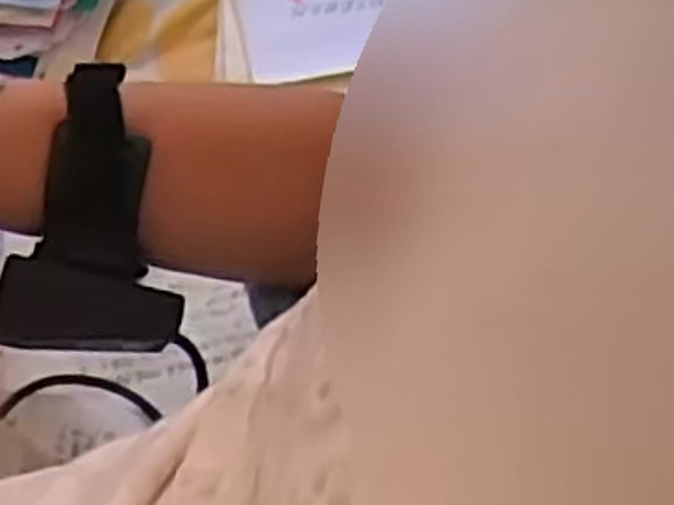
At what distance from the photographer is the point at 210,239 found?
1.401ft

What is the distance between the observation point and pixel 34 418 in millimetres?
488

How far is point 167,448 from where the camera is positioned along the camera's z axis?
275 mm

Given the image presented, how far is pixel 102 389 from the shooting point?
49.4 cm

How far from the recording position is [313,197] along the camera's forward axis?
0.43m

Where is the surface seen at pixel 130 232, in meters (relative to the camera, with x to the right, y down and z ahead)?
(-0.077, -0.008, 0.408)

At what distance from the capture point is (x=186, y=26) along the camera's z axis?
26.15 inches

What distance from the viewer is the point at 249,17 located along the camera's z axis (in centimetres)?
64.3

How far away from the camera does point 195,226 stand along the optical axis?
422 millimetres

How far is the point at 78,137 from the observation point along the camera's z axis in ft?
1.28
